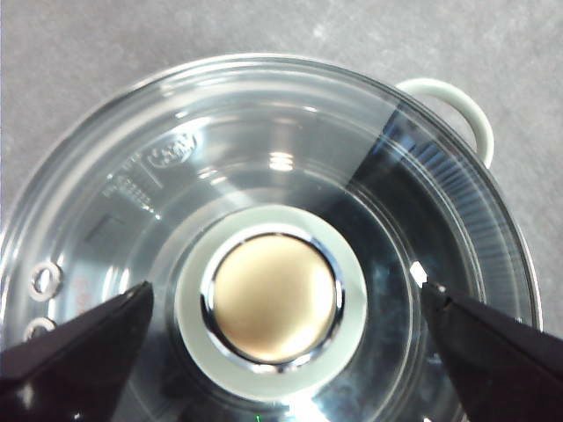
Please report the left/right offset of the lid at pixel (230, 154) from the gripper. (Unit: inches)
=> 1.3 inches to the left
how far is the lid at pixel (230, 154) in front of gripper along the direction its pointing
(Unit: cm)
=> roughly 11.5 centimetres
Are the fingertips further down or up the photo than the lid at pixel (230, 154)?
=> down
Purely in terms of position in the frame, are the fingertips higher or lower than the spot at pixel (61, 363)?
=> higher
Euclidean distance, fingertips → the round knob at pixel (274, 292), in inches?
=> roughly 0.2 inches
